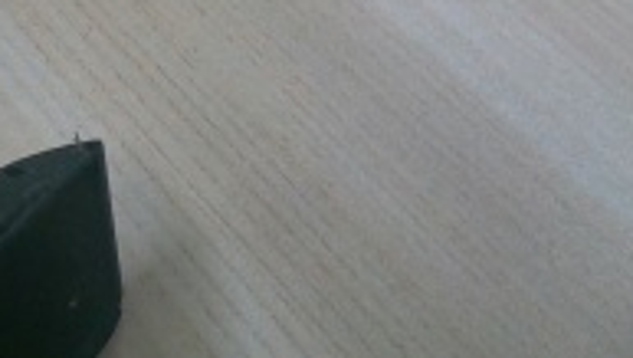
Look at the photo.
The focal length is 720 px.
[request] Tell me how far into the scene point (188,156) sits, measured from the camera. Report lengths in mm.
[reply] 111 mm, roughly.
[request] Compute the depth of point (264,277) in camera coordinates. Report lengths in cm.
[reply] Around 10.2 cm.
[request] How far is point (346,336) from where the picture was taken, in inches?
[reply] I'd estimate 3.9 in.
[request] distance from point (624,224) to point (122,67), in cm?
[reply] approx 8.1 cm
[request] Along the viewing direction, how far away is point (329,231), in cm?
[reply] It's 10.4 cm away.
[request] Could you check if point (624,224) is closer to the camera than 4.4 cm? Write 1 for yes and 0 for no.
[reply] 0
